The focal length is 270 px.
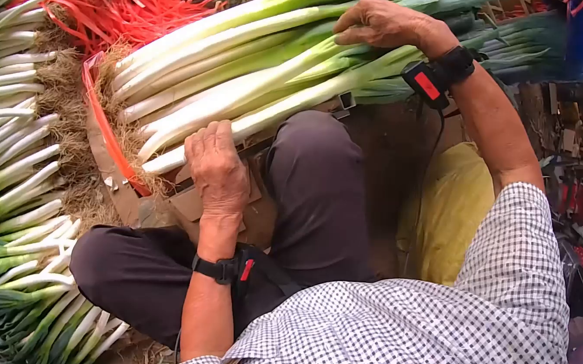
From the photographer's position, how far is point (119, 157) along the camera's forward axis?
35.0 cm

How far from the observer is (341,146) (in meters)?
0.341

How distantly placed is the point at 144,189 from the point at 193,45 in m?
0.253

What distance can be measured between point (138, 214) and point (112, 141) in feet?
1.262

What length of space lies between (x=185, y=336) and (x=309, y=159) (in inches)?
12.49

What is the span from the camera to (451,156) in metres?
0.947

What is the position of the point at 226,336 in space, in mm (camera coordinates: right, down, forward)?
(-100, 231, 343)

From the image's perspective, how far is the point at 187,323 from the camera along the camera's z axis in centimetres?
33.9

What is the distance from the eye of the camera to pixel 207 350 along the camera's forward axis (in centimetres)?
32.6

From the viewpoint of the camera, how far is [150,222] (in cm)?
66.6

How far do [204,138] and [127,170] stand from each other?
0.130m

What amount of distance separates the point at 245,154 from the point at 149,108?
383 millimetres

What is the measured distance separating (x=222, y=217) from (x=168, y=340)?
0.816 ft

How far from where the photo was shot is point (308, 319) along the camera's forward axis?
0.303 meters

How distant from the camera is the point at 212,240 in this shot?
359 millimetres

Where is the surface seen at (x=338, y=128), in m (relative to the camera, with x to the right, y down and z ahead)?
(0.062, -0.071, 0.346)

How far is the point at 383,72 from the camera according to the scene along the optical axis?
1.296 ft

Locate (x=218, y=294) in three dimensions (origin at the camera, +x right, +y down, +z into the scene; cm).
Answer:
(-10.6, 15.9, 34.5)
